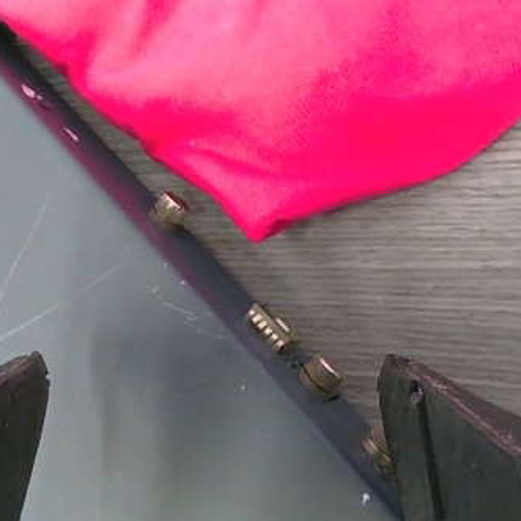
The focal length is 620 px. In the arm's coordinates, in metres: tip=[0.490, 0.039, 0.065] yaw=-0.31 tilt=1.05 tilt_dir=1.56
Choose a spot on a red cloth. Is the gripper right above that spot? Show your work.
Red cloth: at (348, 49)
Spot straight below the gripper: (223, 374)
Gap right in the image: about 0.028 m
Gap up in the image: about 0.089 m
Image right, in the arm's axes = (cos(yaw), sin(yaw)) = (cos(-0.31), sin(-0.31)) = (0.952, -0.305)
Image up, in the arm's axes = (-sin(yaw), cos(yaw)) = (0.305, 0.952)
Move = gap right * image right + gap up * image up = 0.028 * (0.952, -0.305) + 0.089 * (0.305, 0.952) = (0.054, 0.076) m
Target = tip + move = (0.490, 0.039) + (0.054, 0.076) = (0.544, 0.115) m
Distance to move = sqrt(0.054^2 + 0.076^2) = 0.093 m
Lined up (within 0.02 m)? 0.093 >= 0.02, so no
